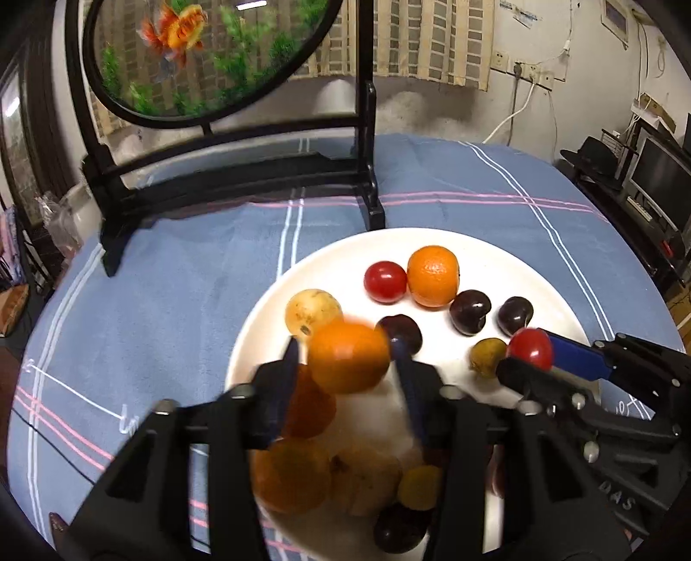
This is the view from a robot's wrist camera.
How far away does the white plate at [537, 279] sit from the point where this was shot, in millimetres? about 182 millimetres
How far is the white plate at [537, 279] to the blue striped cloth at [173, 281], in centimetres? about 33 centimetres
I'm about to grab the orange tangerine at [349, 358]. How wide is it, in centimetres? about 4 centimetres
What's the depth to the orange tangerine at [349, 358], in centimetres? about 10 centimetres
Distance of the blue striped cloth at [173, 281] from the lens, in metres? about 0.22 metres
